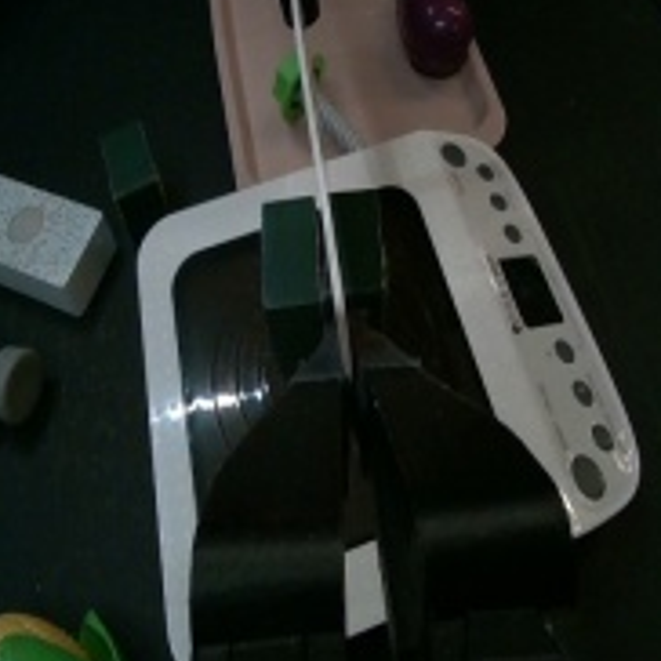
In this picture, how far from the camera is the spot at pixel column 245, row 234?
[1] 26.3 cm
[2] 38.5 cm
1

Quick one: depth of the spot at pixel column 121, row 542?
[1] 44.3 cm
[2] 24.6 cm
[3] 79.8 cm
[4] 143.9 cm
2

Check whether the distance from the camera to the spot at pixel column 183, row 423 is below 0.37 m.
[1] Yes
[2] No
1

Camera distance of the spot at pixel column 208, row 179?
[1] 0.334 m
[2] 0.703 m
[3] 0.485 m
1

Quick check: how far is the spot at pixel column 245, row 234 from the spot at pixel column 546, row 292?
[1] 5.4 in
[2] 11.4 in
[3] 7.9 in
1

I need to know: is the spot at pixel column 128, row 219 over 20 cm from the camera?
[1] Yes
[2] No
1

